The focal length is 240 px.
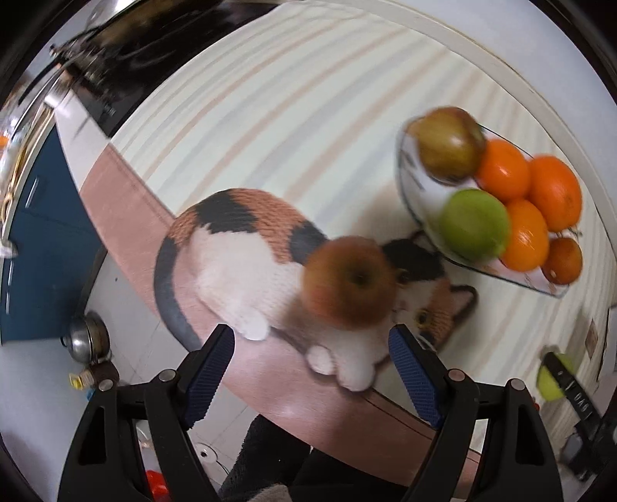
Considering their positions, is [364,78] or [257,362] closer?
[257,362]

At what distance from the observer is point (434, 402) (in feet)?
0.20

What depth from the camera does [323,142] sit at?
201 millimetres

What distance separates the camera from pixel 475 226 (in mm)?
126

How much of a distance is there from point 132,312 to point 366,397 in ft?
4.34

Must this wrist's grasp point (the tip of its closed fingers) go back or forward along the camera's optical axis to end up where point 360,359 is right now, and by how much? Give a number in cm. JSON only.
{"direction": "forward", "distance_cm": 4.5}

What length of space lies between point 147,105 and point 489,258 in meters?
0.45

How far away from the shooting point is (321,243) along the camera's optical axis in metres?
0.19

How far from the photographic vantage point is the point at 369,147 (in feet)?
0.65

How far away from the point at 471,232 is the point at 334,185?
117mm

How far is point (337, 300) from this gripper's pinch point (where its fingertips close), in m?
0.02

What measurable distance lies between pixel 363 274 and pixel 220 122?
0.730ft

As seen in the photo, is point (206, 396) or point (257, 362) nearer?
point (206, 396)

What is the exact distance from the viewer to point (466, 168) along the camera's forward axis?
0.456 feet

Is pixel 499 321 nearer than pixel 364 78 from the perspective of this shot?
Yes

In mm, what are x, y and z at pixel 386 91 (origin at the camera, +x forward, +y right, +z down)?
(205, 87, -192)

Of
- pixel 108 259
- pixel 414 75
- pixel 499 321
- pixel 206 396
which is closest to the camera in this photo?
pixel 206 396

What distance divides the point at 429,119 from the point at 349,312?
15.5 centimetres

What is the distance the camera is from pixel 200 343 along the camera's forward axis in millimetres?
186

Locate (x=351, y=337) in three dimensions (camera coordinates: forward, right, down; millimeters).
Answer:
(179, 33, 59)

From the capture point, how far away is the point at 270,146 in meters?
0.20

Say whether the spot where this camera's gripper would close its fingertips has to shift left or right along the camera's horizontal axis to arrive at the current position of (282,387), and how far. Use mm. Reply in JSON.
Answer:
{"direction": "left", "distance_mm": 23}

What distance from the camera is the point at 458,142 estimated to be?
129 millimetres

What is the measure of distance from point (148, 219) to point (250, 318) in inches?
6.07

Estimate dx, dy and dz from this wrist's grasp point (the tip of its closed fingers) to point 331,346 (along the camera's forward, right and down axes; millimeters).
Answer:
(48, 17, 32)

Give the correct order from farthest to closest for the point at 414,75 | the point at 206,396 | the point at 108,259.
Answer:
the point at 108,259, the point at 414,75, the point at 206,396

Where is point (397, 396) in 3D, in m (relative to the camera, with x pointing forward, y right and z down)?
(0.169, 0.074, 0.114)
